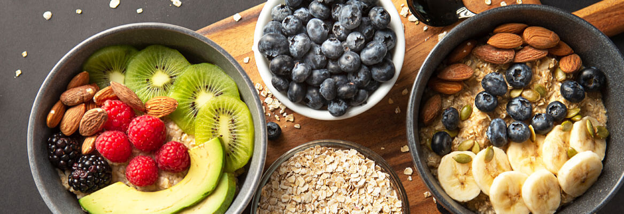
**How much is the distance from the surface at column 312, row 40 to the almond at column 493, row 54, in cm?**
About 11.6 cm, straight-line.

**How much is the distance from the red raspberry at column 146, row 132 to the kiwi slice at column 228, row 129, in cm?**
About 5.0 cm, straight-line.

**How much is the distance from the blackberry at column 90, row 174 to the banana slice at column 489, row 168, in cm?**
About 24.5 cm, straight-line.

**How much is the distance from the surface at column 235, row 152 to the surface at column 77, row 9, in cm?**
About 19.4 cm, straight-line.

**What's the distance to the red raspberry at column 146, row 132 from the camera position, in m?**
Approximately 0.318 m.

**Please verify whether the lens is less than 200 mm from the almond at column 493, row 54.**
no

